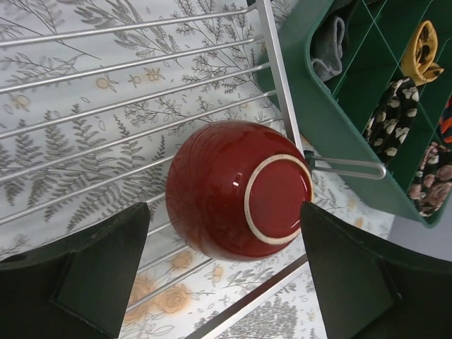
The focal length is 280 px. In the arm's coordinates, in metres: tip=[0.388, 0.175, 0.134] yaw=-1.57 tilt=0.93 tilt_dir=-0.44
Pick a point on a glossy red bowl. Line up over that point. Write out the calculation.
Glossy red bowl: at (236, 197)
Spot straight below the gripper: (207, 202)
Gap right in the image ≈ 0.015 m
Gap up in the image ≈ 0.004 m
Image right, in the arm's axes = (cos(yaw), sin(yaw)) = (cos(-1.57), sin(-1.57)) = (0.001, -1.000)
Image up, in the arm's axes = (-sin(yaw), cos(yaw)) = (1.000, 0.001)
Move = gap right × image right + gap up × image up = 0.015 × (0.001, -1.000) + 0.004 × (1.000, 0.001) = (0.004, -0.015) m
Target = tip + move = (0.388, 0.175) + (0.004, -0.015) = (0.392, 0.160) m
Length of the move = √(0.004² + (-0.015)²) = 0.016 m
Lined up already (within 0.02 m)? 0.016 < 0.02, so yes
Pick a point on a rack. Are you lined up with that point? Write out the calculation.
Rack: at (285, 99)
Spot straight below the gripper: (207, 202)
Gap right in the image ≈ 0.086 m
Gap up in the image ≈ 0.075 m
Image right, in the arm's axes = (cos(yaw), sin(yaw)) = (cos(-1.57), sin(-1.57)) = (0.001, -1.000)
Image up, in the arm's axes = (-sin(yaw), cos(yaw)) = (1.000, 0.001)
Move = gap right × image right + gap up × image up = 0.086 × (0.001, -1.000) + 0.075 × (1.000, 0.001) = (0.075, -0.086) m
Target = tip + move = (0.388, 0.175) + (0.075, -0.086) = (0.463, 0.089) m
Length of the move = √(0.075² + (-0.086)²) = 0.114 m
Lined up (within 0.02 m)? 0.114 ≥ 0.02, so no
